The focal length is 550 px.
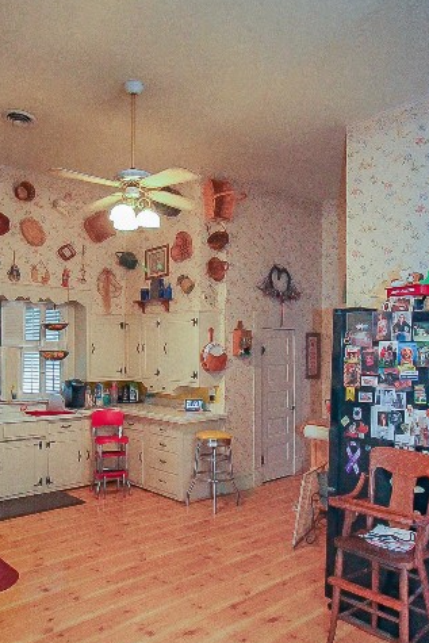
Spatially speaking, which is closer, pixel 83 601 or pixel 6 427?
pixel 83 601

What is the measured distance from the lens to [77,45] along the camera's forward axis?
3273 millimetres

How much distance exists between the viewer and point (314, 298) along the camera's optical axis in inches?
270

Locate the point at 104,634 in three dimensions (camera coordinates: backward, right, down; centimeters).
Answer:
(-284, -58, 166)

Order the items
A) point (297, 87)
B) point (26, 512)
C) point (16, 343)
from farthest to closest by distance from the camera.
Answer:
point (16, 343), point (26, 512), point (297, 87)

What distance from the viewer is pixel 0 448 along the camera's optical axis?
5.04 meters

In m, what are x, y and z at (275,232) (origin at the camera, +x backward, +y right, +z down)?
(-6.39, 0.69, -1.02)

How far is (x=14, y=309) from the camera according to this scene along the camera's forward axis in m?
5.78

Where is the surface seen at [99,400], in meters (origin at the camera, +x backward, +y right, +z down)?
(-6.15, -1.31, 0.89)

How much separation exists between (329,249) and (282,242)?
82 centimetres

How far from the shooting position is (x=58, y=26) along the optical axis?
310 cm

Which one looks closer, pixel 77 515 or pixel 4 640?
pixel 4 640

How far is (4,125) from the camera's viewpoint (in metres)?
4.43

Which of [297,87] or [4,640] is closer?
[4,640]

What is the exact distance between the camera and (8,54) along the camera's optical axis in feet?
11.0

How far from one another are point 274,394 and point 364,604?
3.46 m

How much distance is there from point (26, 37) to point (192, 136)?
69.6 inches

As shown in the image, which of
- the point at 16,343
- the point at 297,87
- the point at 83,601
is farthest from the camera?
the point at 16,343

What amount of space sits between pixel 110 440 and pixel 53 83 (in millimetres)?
3324

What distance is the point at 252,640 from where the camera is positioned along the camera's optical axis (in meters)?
2.80

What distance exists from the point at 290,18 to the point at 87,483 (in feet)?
15.3

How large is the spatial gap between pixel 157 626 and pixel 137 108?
3485 mm

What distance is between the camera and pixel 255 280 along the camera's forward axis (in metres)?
6.12
